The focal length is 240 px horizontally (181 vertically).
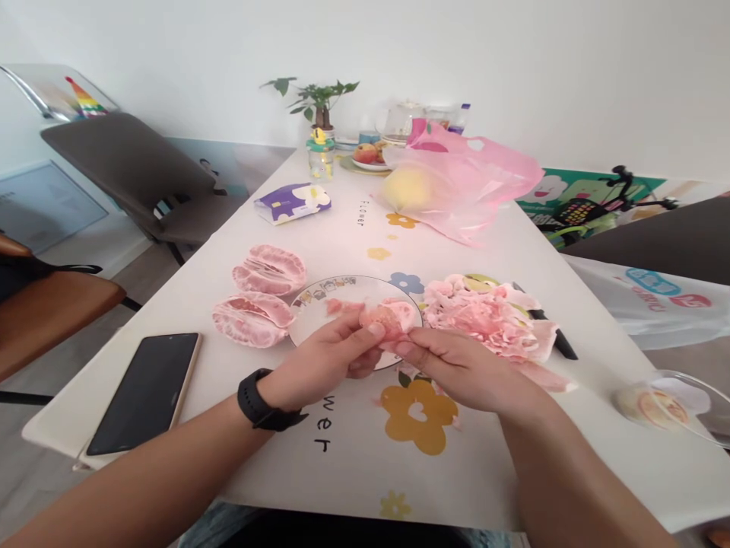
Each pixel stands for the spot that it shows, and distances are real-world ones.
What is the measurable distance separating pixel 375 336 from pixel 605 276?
826 mm

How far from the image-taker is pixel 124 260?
131.9cm

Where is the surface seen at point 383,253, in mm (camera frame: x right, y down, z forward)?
(40, -61, 528)

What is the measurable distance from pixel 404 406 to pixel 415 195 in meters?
0.527

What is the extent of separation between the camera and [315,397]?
0.673 feet

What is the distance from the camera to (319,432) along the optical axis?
26.9 cm

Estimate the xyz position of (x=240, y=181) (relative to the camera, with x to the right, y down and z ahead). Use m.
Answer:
(-0.714, -0.704, 1.314)

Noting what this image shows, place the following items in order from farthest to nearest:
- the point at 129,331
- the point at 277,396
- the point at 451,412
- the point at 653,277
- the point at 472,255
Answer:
1. the point at 653,277
2. the point at 472,255
3. the point at 129,331
4. the point at 451,412
5. the point at 277,396

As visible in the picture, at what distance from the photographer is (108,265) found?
1224 millimetres

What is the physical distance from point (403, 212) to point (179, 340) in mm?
560

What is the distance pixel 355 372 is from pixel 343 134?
126.1 cm

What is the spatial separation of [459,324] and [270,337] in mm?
262

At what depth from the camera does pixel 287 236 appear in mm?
542

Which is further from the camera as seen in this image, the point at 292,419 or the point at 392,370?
the point at 392,370

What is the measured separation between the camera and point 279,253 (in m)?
0.389

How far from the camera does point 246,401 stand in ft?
0.665

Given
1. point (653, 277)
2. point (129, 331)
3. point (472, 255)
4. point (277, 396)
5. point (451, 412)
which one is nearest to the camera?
point (277, 396)

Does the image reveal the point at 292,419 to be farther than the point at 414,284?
No

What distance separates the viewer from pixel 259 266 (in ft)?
1.296

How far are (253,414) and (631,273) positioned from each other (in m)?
0.960

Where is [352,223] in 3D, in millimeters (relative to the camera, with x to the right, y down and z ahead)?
(-32, -170, 602)

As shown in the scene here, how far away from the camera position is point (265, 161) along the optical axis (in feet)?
3.753

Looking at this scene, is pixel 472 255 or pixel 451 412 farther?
pixel 472 255
